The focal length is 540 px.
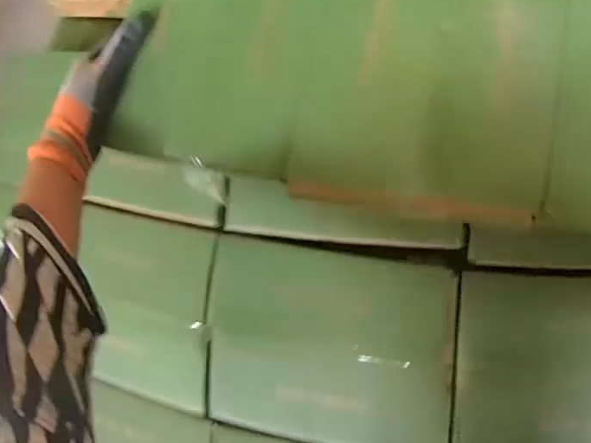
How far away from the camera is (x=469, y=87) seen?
0.36m

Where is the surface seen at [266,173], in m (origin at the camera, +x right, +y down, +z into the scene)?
(-0.023, -0.035, 0.409)

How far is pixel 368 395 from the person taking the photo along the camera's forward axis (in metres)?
0.49

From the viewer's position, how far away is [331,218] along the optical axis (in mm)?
510

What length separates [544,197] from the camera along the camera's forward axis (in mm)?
343

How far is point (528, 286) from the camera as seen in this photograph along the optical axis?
45.2cm

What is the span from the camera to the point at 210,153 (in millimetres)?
415

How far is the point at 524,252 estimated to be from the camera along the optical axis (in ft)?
1.49

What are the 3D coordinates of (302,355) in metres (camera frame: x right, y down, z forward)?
(0.000, 0.129, 0.519)

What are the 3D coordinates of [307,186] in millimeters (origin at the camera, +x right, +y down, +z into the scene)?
(9, -25, 396)

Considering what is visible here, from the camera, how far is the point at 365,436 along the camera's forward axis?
1.600 ft

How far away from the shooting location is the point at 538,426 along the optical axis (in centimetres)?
42.2
